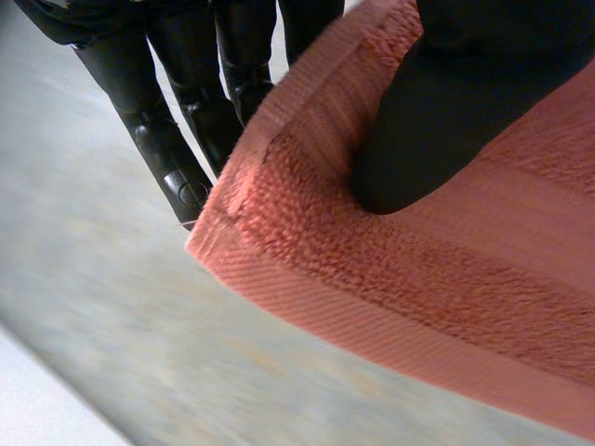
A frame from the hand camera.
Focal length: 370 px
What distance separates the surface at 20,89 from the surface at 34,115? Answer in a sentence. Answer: The direct distance between the surface at 20,89 and the surface at 34,115 works out to 116 mm.
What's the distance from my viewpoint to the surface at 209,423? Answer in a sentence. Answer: Measured from the camera, the surface at 209,423 is 545 mm away.
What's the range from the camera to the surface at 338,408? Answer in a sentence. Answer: From the lens, the surface at 338,408 is about 485 mm away.
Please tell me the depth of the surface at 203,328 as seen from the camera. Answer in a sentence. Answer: The camera's distance to the surface at 203,328 comes out to 586 mm.
